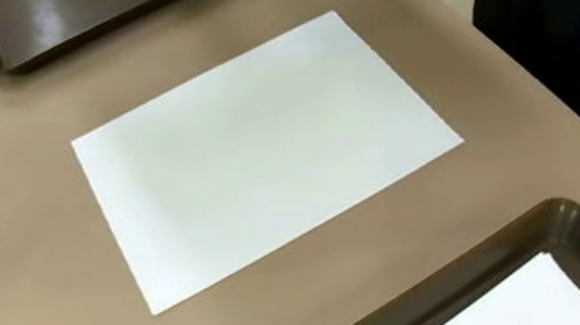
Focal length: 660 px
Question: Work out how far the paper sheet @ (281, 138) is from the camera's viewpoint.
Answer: The camera is 579 mm from the paper sheet @ (281, 138).

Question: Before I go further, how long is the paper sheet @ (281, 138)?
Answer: I'd say 291 mm.

